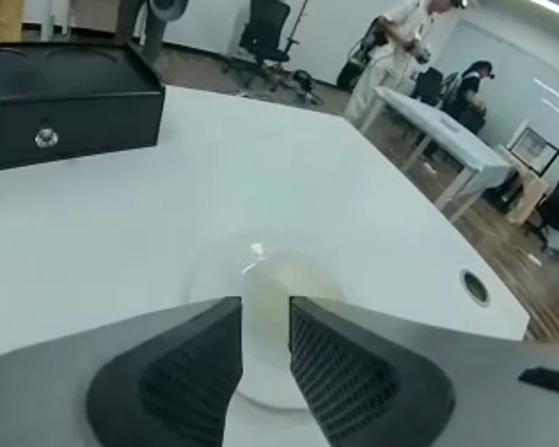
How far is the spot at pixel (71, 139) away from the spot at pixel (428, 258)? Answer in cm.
43.7
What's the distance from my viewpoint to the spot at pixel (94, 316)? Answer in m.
0.148
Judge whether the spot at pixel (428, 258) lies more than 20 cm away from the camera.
Yes
